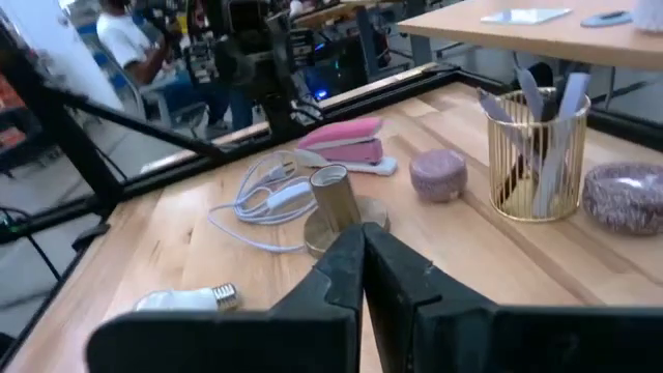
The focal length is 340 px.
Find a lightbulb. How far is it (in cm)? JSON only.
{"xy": [192, 298], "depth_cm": 30.1}
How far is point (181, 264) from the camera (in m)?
0.407
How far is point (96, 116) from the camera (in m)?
0.553
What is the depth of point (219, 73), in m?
0.461
